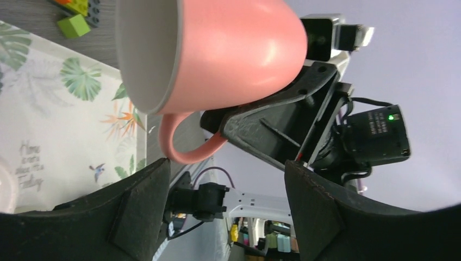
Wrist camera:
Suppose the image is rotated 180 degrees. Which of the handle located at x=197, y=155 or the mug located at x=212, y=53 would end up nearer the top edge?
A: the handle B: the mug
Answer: A
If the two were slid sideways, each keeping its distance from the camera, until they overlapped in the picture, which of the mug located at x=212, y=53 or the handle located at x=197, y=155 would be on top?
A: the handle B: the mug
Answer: B
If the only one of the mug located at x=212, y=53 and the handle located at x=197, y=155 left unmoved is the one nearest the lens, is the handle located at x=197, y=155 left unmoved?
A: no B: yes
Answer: A
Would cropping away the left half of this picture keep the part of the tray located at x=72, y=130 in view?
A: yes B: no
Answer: B
